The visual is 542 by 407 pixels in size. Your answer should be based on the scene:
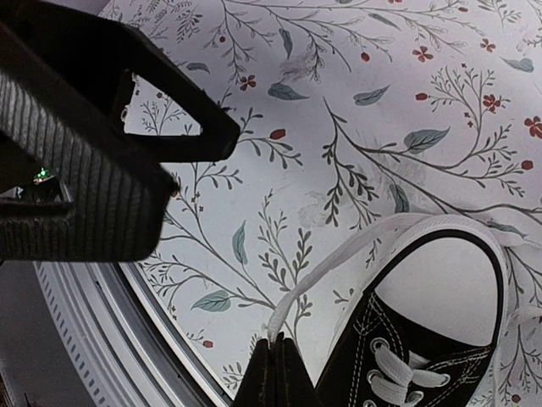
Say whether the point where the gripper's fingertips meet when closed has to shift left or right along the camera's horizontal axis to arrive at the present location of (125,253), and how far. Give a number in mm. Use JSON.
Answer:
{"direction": "left", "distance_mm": 25}

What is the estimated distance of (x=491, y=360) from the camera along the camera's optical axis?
10.2 centimetres

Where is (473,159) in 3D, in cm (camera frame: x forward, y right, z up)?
(14.5, 12.2, 2.5)

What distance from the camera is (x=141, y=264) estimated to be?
8.61 inches

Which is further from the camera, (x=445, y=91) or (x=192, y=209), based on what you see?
(x=192, y=209)

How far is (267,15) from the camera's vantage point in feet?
0.71

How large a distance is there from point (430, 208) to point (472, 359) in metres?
0.09

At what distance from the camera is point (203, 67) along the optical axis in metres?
0.23

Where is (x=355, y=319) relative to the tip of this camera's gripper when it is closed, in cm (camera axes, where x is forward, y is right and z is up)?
(3.6, 3.9, -0.5)

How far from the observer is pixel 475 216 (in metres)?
0.14

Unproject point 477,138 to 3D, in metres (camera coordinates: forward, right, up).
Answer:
(0.145, 0.127, 0.039)

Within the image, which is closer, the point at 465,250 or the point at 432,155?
the point at 465,250

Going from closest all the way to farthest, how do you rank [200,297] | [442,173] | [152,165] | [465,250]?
[152,165], [465,250], [442,173], [200,297]

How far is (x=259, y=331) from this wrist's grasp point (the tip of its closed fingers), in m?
0.09

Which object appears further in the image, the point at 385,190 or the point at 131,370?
the point at 131,370

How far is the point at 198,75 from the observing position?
0.760 ft

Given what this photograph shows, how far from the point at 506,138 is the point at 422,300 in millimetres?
119

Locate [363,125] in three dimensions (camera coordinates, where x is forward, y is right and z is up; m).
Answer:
(0.173, 0.058, 0.048)

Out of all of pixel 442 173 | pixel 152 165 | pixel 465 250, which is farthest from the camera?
pixel 442 173

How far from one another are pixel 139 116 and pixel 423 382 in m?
0.30

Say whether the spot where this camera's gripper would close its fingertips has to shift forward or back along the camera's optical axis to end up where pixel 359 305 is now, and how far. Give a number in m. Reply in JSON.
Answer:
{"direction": "forward", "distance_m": 0.037}

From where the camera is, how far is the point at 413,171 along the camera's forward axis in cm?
15.8

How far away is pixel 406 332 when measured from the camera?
110 millimetres

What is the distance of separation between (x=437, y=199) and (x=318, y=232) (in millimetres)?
75

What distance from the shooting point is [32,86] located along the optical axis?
30mm

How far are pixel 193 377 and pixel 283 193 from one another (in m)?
0.16

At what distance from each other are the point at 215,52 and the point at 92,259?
0.24m
